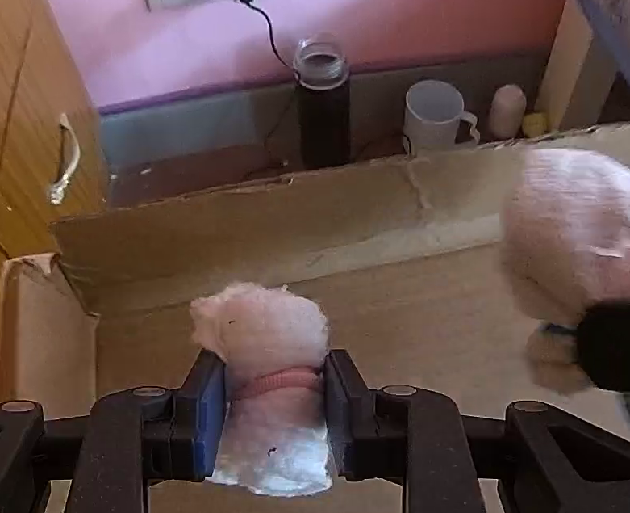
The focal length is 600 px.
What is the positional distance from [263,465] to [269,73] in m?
0.713

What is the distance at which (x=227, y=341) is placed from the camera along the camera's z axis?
5.89 inches

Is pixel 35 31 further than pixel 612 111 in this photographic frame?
No

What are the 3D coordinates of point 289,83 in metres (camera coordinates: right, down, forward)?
(-0.033, -0.230, 0.790)

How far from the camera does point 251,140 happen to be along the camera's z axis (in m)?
0.855

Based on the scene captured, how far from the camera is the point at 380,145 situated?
2.856 feet

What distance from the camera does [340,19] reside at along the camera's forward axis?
0.730m

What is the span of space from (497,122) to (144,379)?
765 mm

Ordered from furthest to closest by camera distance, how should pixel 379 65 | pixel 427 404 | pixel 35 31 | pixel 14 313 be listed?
1. pixel 379 65
2. pixel 35 31
3. pixel 14 313
4. pixel 427 404

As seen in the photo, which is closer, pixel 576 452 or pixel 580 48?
pixel 576 452

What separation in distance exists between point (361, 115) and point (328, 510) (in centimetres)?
72.8

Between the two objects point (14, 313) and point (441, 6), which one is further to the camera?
point (441, 6)

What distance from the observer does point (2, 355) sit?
154 millimetres

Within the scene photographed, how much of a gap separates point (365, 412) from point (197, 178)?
78.0 centimetres

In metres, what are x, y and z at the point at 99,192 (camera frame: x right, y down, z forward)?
(-0.280, -0.082, 0.755)

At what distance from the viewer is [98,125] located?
77.1 cm

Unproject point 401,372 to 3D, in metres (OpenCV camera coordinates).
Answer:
(0.028, 0.037, 0.192)

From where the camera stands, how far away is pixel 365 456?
9.9 cm

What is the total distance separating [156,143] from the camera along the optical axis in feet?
2.718

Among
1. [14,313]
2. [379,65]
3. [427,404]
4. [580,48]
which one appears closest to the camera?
[427,404]

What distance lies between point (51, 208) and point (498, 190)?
0.489 m

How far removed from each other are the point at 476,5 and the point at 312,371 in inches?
28.64

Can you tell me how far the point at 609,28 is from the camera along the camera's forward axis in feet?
1.873
